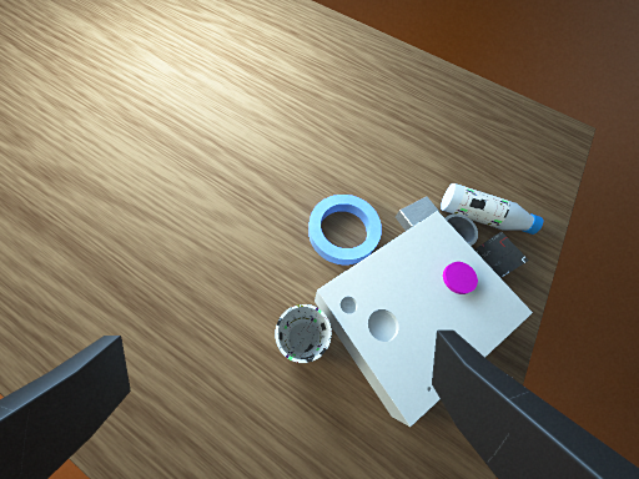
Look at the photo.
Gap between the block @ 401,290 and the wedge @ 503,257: 1.5 inches
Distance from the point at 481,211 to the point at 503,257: 3.0 inches
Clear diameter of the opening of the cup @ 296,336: 2.2 inches
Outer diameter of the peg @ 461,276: 1.6 inches
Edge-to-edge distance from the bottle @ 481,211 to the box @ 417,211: 0.5 inches
